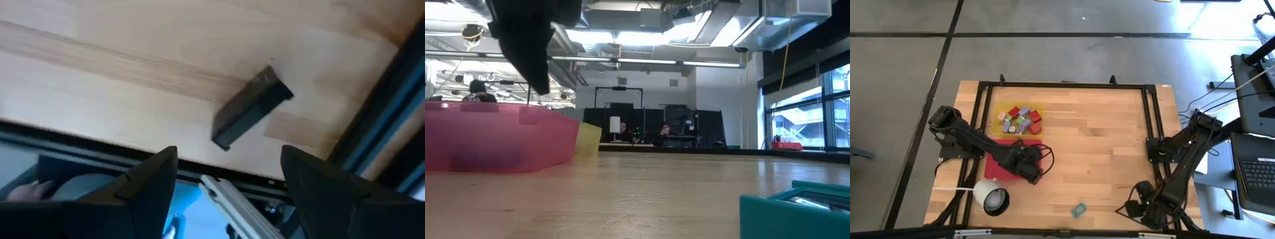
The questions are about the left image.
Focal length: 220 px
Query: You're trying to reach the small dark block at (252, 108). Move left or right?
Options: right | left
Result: right
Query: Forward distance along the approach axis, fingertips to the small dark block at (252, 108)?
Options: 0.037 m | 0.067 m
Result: 0.037 m
